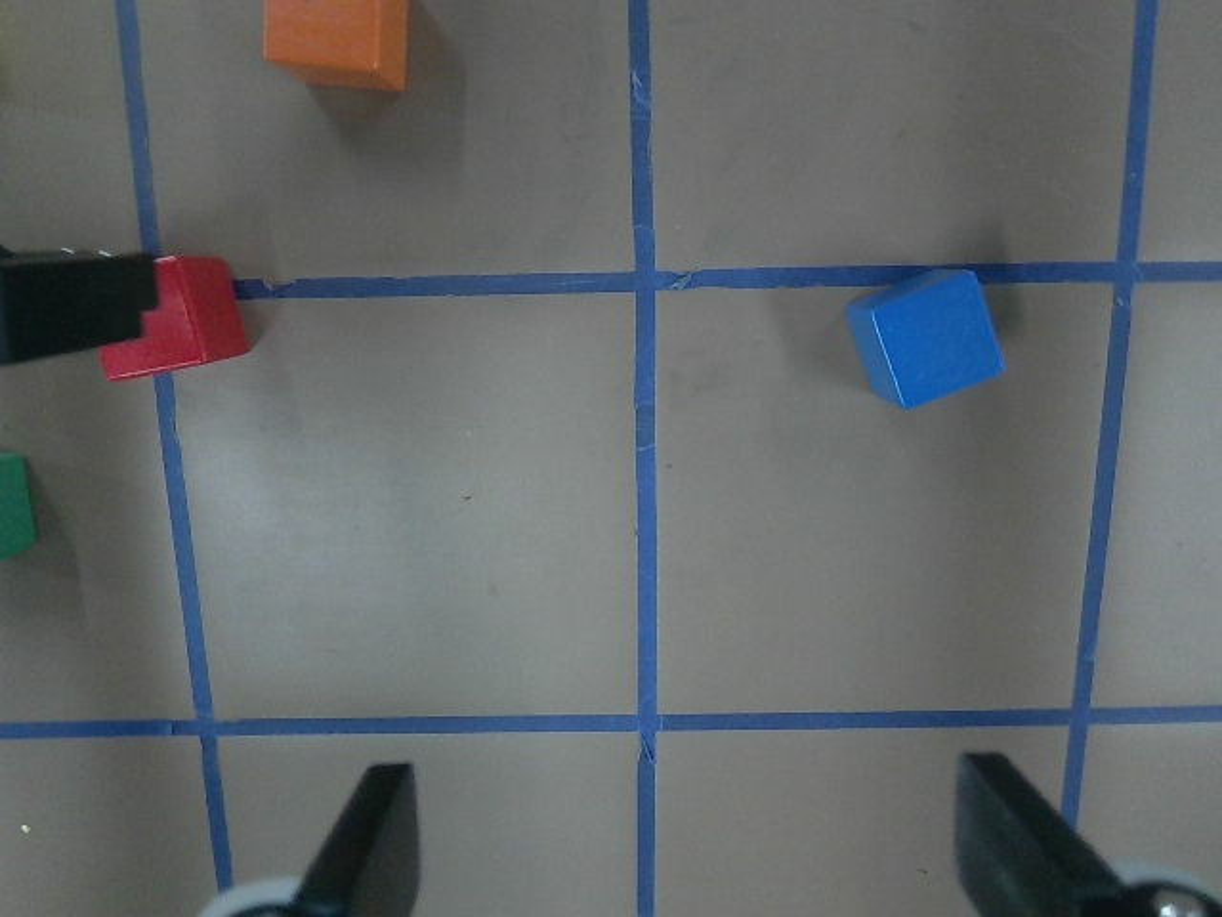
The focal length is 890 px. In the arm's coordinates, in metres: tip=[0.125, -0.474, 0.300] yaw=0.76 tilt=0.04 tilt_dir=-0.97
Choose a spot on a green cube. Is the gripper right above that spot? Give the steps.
Green cube: at (20, 533)
Where the gripper would land: (646, 491)
Error right in the picture: about -0.322 m
Error up in the picture: about -0.013 m
Picture right, in the arm's axes = (cos(yaw), sin(yaw)) = (cos(0.76), sin(0.76)) = (0.725, 0.689)
Picture up, in the arm's axes = (-sin(yaw), cos(yaw)) = (-0.689, 0.725)
Move = error right * picture right + error up * picture up = -0.322 * (0.725, 0.689) + (-0.013) * (-0.689, 0.725) = (-0.224, -0.231) m
Goal = tip + move = (0.125, -0.474) + (-0.224, -0.231) = (-0.099, -0.705) m
Length of the move = sqrt((-0.224)^2 + (-0.231)^2) = 0.322 m
Lined up (within 0.02 m)? 0.322 >= 0.02, so no
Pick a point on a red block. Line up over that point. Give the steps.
Red block: at (193, 329)
Where the gripper would land: (646, 491)
Error right in the picture: about -0.200 m
Error up in the picture: about 0.087 m
Picture right, in the arm's axes = (cos(yaw), sin(yaw)) = (cos(0.76), sin(0.76)) = (0.725, 0.689)
Picture up, in the arm's axes = (-sin(yaw), cos(yaw)) = (-0.689, 0.725)
Move = error right * picture right + error up * picture up = -0.200 * (0.725, 0.689) + 0.087 * (-0.689, 0.725) = (-0.205, -0.075) m
Goal = tip + move = (0.125, -0.474) + (-0.205, -0.075) = (-0.080, -0.549) m
Length of the move = sqrt((-0.205)^2 + (-0.075)^2) = 0.218 m
Lined up before moving (within 0.02 m)? 0.218 >= 0.02, so no
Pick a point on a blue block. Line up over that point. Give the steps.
Blue block: at (923, 333)
Where the gripper would land: (646, 491)
Error right in the picture: about 0.123 m
Error up in the picture: about 0.078 m
Picture right, in the arm's axes = (cos(yaw), sin(yaw)) = (cos(0.76), sin(0.76)) = (0.725, 0.689)
Picture up, in the arm's axes = (-sin(yaw), cos(yaw)) = (-0.689, 0.725)
Move = error right * picture right + error up * picture up = 0.123 * (0.725, 0.689) + 0.078 * (-0.689, 0.725) = (0.035, 0.141) m
Goal = tip + move = (0.125, -0.474) + (0.035, 0.141) = (0.160, -0.333) m
Length of the move = sqrt(0.035^2 + 0.141^2) = 0.145 m
Lined up before moving (within 0.02 m)? 0.145 >= 0.02, so no
